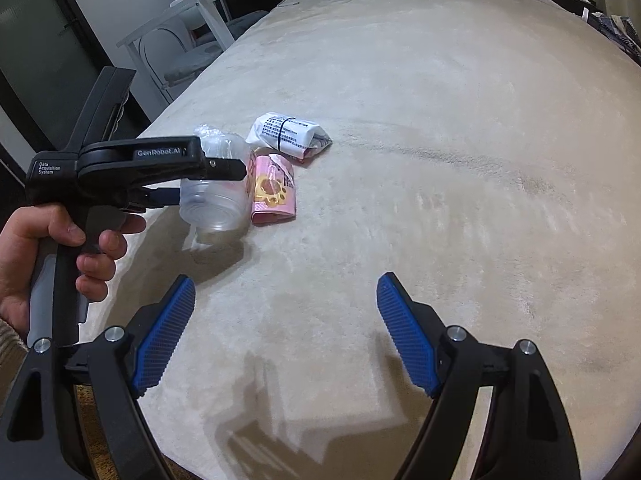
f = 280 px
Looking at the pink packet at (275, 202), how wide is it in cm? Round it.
4 cm
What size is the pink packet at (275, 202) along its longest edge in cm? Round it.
7 cm
